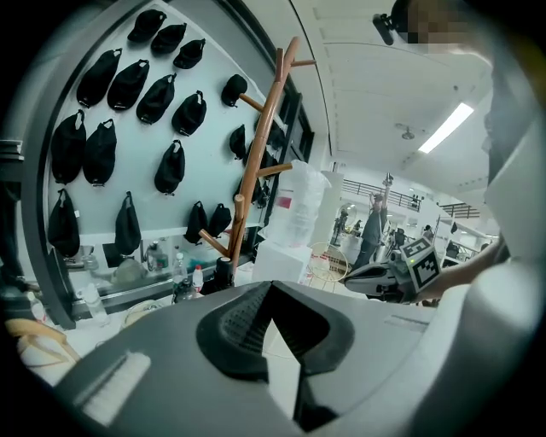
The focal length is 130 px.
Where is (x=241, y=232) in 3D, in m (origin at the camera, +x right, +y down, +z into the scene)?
(-0.076, 0.035, 0.306)

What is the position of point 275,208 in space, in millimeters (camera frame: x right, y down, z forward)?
(12, -55, 740)

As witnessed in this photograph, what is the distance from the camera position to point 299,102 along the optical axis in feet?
4.345

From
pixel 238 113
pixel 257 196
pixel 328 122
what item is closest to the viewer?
pixel 238 113

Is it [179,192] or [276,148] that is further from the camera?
[276,148]

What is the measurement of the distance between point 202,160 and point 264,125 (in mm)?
590

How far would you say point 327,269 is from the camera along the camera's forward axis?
1742mm

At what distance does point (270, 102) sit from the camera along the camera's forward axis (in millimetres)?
269

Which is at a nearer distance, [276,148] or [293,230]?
[293,230]

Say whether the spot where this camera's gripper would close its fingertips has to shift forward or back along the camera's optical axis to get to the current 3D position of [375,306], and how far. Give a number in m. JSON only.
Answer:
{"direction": "back", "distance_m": 0.058}

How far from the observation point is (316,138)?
2.184 m

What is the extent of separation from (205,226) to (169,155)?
45.9 cm

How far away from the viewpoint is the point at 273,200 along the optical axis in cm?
144.8

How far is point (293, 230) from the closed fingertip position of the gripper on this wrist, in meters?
0.585

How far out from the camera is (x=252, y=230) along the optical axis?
1489 mm

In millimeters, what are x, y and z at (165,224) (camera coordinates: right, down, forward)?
(-596, 37, 596)

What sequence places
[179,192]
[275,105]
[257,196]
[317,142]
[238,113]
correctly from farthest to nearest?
[317,142], [257,196], [238,113], [179,192], [275,105]

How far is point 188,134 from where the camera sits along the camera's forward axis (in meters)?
0.547

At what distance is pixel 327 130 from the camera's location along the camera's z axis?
202.4 cm

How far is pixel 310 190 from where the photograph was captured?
2.163 ft

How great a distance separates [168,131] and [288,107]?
4.975 ft

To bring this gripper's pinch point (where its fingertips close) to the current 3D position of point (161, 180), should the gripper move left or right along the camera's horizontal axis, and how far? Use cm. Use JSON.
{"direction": "left", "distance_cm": 53.7}

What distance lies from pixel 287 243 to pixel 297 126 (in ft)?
6.180

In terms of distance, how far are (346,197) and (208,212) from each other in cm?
458.6

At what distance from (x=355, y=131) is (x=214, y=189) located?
2901mm

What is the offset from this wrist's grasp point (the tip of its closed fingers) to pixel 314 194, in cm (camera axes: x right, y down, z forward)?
(21.5, -18.4, 56.2)
